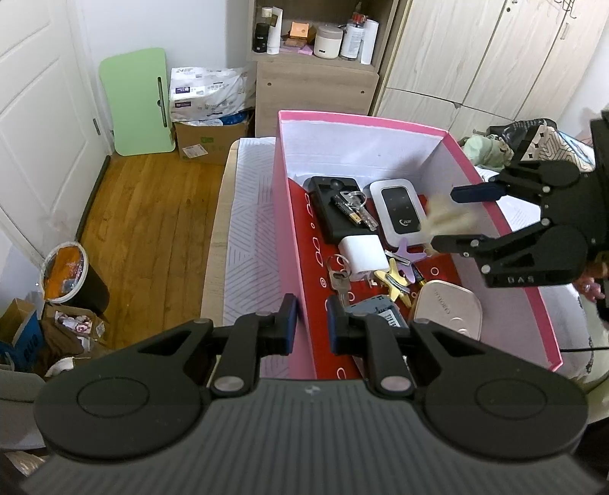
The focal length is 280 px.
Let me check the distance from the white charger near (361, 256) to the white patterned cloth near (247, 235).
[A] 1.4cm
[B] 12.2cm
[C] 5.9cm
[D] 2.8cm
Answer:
[B] 12.2cm
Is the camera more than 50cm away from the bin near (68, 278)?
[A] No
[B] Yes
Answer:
[B] Yes
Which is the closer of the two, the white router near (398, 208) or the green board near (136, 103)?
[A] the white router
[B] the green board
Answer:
[A] the white router
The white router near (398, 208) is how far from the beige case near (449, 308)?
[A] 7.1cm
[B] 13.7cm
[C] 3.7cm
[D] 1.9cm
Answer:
[B] 13.7cm
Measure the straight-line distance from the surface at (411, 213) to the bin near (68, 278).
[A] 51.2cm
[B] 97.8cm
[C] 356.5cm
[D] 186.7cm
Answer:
[B] 97.8cm
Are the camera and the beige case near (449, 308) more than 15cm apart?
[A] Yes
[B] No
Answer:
[A] Yes
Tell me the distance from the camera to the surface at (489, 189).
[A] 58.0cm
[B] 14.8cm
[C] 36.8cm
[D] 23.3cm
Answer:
[D] 23.3cm
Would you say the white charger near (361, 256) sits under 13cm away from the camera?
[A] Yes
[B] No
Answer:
[B] No
